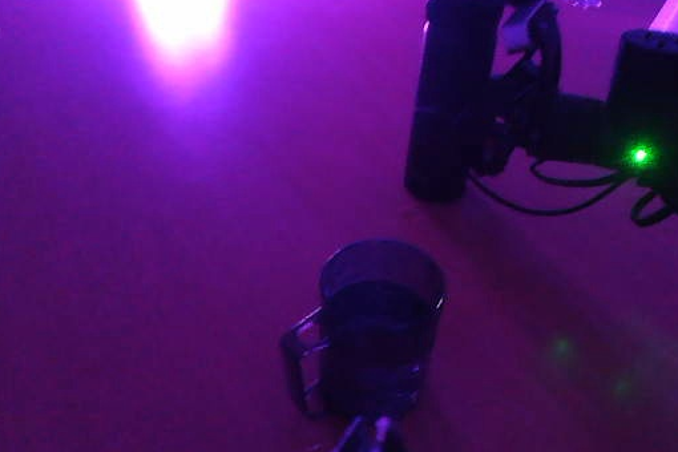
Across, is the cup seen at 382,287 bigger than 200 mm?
No
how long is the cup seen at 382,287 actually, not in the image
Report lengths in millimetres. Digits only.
119
